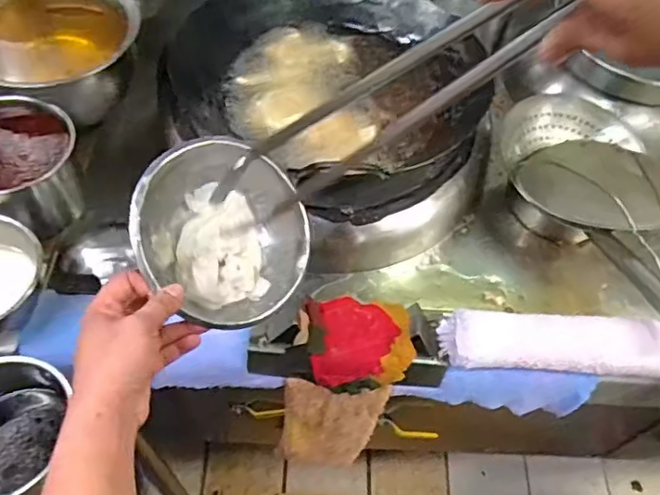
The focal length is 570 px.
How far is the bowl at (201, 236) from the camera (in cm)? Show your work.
Opposite edges: (218, 137), (219, 329)
Actual size ≈ 17.9 cm
Apparent size = √((219 − 218)² + (329 − 137)²) = 192 px
Distance from the camera = focal length × actual size ÷ apparent size = 570 × 17.9 ÷ 192 = 53.1 cm
